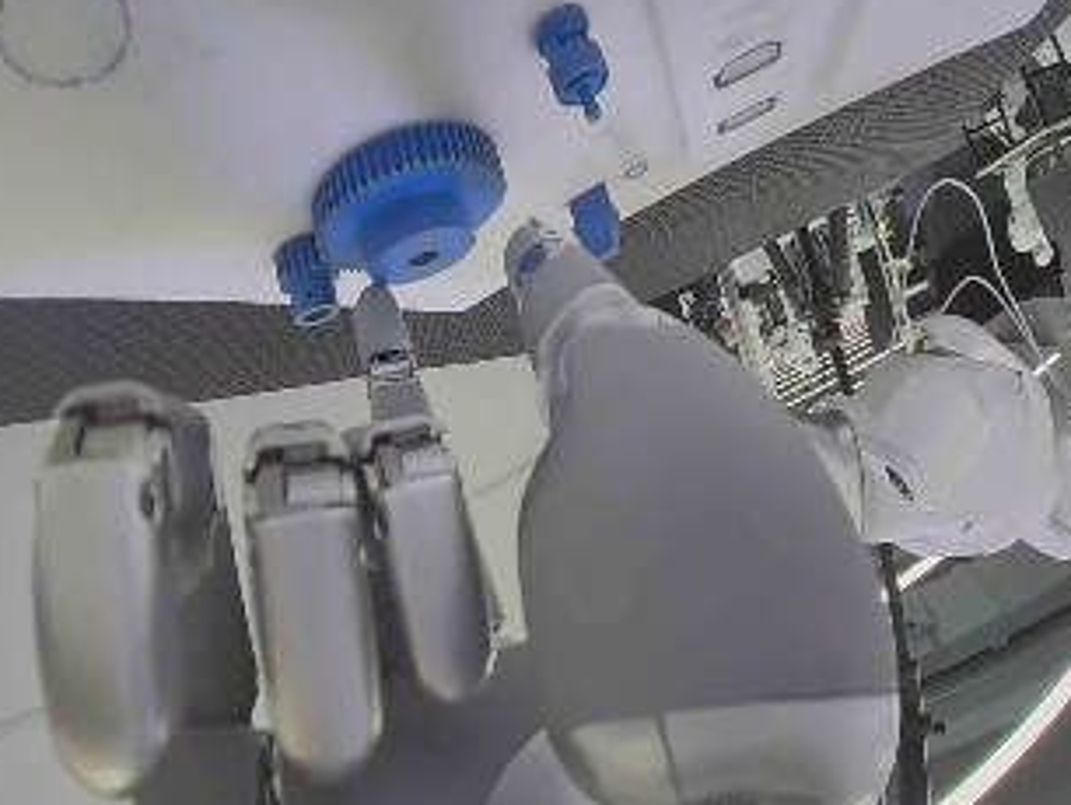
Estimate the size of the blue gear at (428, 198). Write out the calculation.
Actual size ~ 5.7 cm
Edges: (317, 230), (502, 177)
Size in the image = sqrt((502 - 317)**2 + (230 - 177)**2) = 192 px
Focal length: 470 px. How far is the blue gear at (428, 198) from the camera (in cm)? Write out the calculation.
Depth = focal length * actual size / size in the image = 470 * 5.7 / 192 = 14.0 cm
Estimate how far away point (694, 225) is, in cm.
35.1
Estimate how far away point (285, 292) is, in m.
0.148
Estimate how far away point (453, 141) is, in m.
0.124
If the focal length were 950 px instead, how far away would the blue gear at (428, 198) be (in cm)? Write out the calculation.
Depth = focal length * actual size / size in the image = 950 * 5.7 / 192 = 28.2 cm
